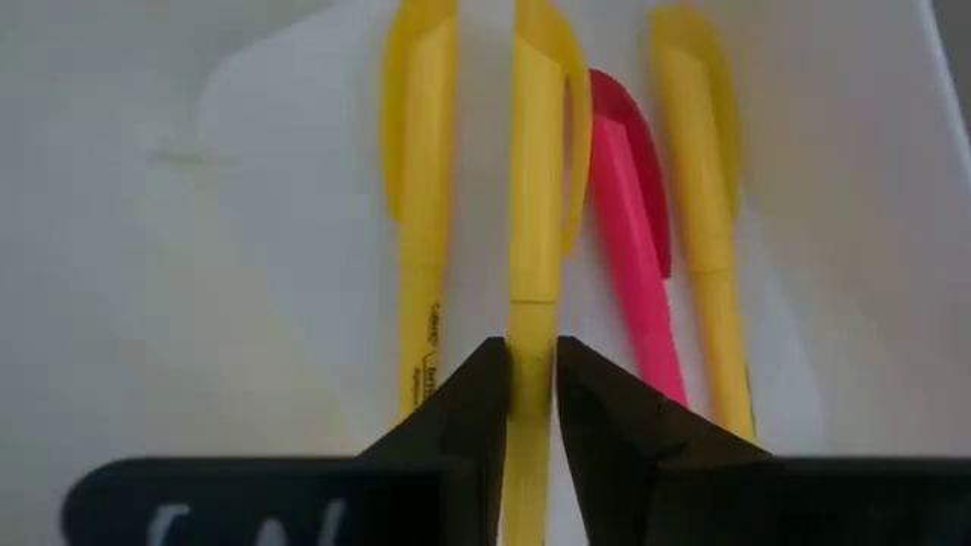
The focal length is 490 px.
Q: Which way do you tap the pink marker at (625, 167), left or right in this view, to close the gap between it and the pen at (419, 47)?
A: Left.
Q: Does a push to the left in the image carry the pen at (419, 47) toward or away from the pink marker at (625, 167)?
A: Away from.
